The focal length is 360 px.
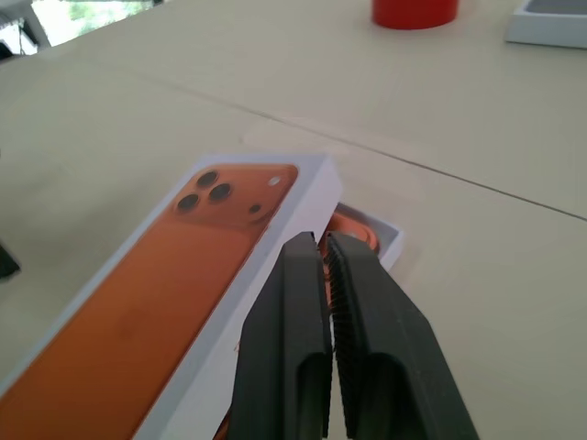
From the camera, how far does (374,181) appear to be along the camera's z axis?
0.253m

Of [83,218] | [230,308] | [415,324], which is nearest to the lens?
[415,324]

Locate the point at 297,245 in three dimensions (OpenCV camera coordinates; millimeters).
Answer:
(2, 6, 87)

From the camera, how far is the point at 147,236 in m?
0.192

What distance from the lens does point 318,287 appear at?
70 mm

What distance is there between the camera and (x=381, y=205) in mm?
234

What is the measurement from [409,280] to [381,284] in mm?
129

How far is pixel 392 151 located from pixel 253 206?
0.146 meters

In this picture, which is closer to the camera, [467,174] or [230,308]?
[230,308]

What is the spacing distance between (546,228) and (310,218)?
14.1 centimetres

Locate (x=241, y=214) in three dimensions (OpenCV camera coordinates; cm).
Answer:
(-2.3, -0.3, 17.6)

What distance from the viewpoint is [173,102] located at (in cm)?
40.2

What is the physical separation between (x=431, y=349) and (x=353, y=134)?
258 mm

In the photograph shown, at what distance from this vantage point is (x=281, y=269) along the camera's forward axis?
0.252 feet

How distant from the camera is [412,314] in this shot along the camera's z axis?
2.61 inches

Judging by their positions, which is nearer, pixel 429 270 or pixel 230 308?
pixel 230 308

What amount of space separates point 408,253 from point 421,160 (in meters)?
0.091

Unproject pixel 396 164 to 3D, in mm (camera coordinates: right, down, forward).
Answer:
(79, -40, 264)

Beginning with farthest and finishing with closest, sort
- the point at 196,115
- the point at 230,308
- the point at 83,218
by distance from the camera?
1. the point at 196,115
2. the point at 83,218
3. the point at 230,308

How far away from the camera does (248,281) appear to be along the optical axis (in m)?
0.136

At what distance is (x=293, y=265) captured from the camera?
0.250ft

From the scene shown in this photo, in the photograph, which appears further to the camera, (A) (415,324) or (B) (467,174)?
(B) (467,174)

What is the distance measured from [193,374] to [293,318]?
2.94 inches
